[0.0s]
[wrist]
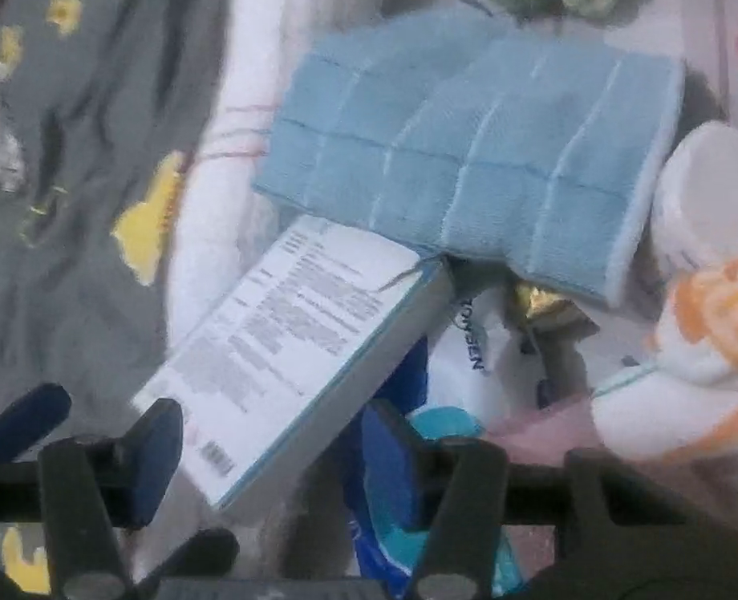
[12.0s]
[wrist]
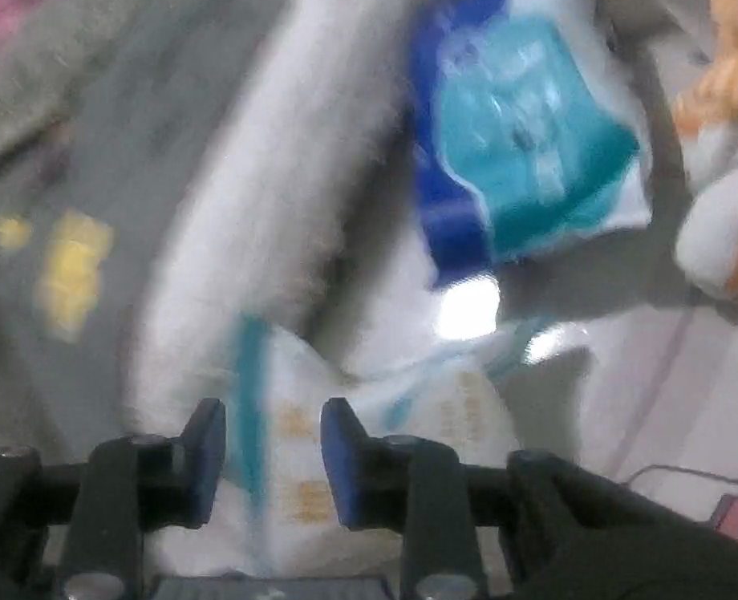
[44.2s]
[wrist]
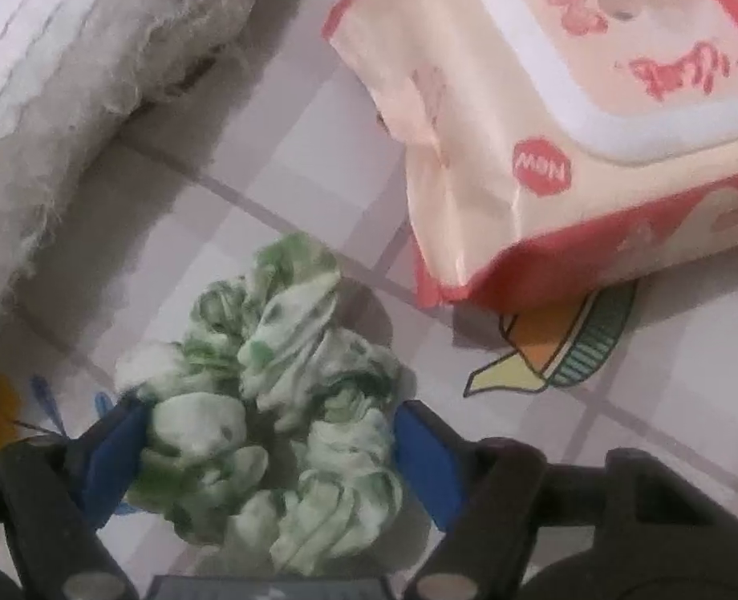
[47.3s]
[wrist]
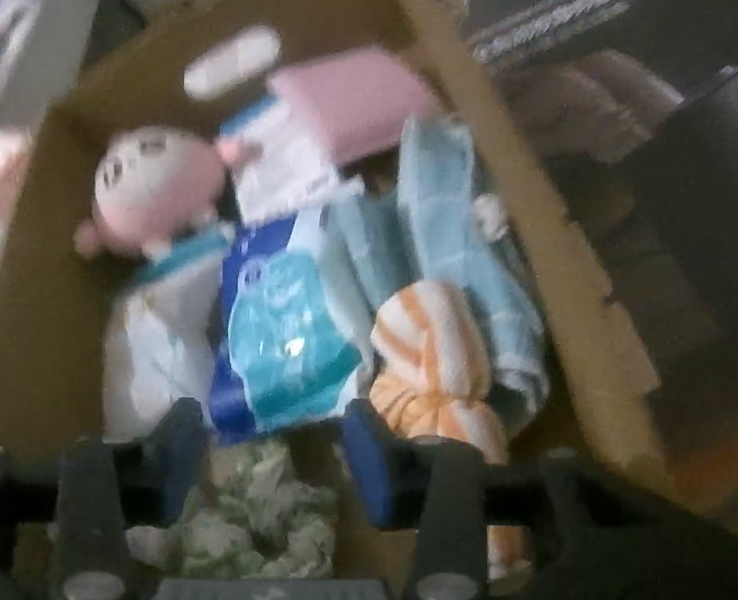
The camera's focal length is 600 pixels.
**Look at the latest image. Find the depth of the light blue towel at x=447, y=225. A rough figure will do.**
0.28m

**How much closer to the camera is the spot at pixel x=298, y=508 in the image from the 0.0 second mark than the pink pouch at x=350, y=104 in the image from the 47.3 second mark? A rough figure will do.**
0.11m

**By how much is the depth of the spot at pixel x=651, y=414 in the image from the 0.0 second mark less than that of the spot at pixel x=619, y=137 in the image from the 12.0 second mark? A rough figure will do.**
0.03m

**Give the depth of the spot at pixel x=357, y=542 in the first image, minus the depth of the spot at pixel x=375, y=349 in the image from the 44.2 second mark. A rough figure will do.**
0.07m

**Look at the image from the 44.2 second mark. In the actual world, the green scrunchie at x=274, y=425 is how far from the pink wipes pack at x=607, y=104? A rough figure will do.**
0.12m

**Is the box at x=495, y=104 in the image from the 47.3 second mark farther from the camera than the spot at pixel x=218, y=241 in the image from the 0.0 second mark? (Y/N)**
N

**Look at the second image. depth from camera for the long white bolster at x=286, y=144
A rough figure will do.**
0.25m

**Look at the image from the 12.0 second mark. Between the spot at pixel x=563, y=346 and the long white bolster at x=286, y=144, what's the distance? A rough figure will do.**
0.14m

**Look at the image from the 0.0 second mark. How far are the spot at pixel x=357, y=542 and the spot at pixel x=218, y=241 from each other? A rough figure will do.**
0.14m

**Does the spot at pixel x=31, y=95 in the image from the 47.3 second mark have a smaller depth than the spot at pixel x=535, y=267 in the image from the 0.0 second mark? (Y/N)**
N

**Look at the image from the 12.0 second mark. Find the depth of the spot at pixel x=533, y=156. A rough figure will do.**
0.20m

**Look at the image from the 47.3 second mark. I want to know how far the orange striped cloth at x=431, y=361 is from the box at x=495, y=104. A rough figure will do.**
0.10m

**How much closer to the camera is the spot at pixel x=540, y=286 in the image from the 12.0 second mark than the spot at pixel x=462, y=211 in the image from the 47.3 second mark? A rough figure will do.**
0.04m

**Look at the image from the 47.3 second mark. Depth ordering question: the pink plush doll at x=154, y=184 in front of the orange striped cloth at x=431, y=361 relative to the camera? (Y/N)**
N

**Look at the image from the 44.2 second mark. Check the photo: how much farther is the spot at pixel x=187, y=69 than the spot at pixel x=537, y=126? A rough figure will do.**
0.05m

